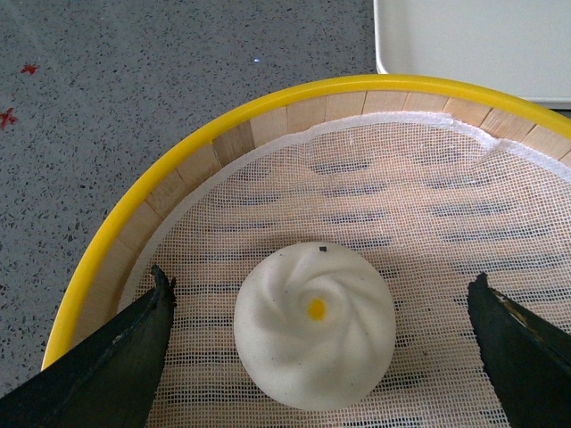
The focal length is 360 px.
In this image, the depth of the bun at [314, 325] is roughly 10.6 cm.
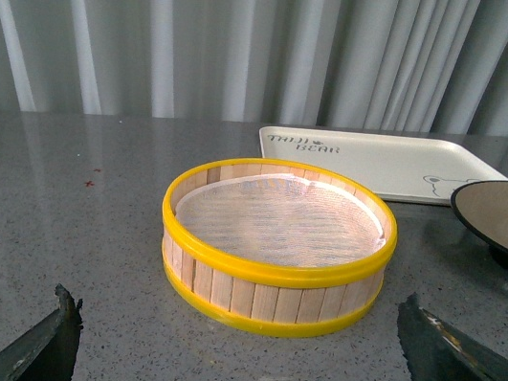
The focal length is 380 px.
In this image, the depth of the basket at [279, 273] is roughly 27.3 cm.
